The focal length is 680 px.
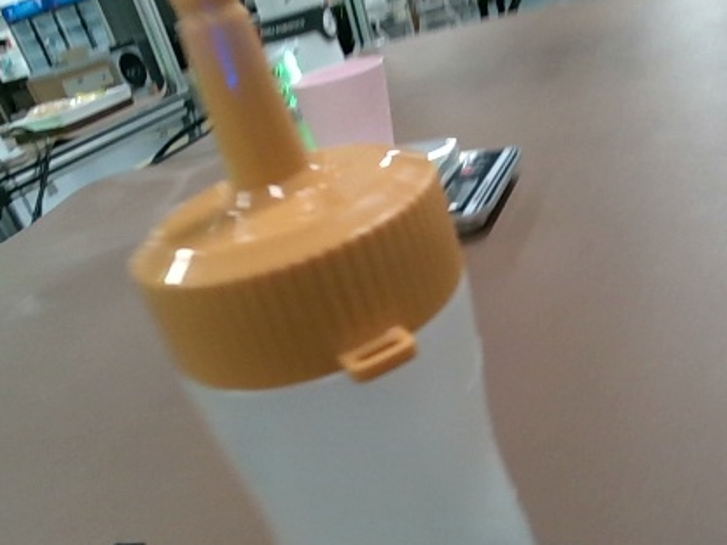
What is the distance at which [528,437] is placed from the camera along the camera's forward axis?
27.8 cm

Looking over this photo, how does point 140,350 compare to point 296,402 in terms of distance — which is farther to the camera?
point 140,350

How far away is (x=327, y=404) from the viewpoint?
114 mm

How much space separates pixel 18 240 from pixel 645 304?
0.760 meters

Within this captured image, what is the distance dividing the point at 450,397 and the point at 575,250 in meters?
0.322

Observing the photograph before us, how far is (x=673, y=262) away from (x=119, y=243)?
54.4 centimetres

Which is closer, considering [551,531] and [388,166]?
[388,166]

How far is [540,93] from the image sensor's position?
82.1cm

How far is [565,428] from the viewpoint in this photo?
27.8 cm

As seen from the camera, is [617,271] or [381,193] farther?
[617,271]

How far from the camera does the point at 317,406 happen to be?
0.377ft

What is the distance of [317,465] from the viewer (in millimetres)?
121

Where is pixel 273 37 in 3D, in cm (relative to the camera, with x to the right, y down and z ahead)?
(-15.7, -41.4, 123.1)

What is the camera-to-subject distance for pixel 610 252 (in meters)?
0.410

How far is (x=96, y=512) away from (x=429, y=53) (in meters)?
1.204

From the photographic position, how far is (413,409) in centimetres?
11.9

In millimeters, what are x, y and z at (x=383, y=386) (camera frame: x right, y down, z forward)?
(4, 20, 115)

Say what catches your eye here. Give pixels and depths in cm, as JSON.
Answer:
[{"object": "bottle", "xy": [360, 472], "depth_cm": 12.1}]
